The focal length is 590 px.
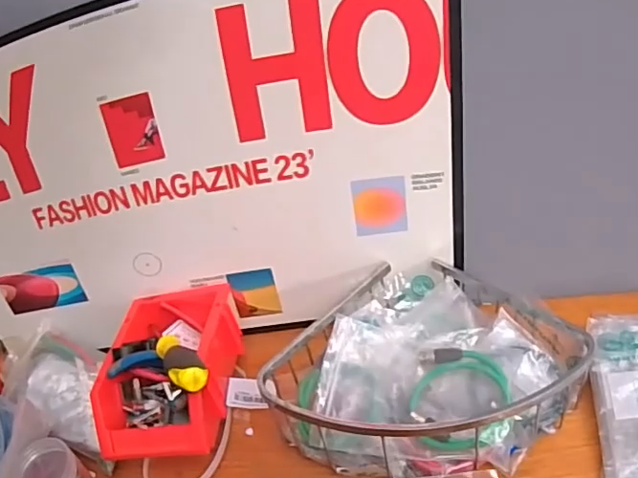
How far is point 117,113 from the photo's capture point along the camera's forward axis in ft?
1.733

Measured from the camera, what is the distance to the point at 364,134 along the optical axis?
53.3cm

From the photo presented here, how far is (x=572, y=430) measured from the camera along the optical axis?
1.597ft

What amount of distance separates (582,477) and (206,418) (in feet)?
1.126

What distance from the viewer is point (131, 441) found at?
1.718 ft

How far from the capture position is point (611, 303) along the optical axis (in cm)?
63.2

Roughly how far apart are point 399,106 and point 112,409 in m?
0.395

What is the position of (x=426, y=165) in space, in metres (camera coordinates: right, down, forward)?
(0.099, -0.071, 0.549)

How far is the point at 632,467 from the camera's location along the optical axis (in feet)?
1.385

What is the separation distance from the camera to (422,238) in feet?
1.952

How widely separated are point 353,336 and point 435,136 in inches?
7.86

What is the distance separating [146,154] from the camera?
547mm

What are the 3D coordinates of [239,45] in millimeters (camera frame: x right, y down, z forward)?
(-74, -168, 489)

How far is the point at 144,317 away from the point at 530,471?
1.423 ft

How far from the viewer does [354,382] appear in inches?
20.27

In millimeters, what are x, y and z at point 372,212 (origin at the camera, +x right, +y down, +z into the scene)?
(52, -26, 579)
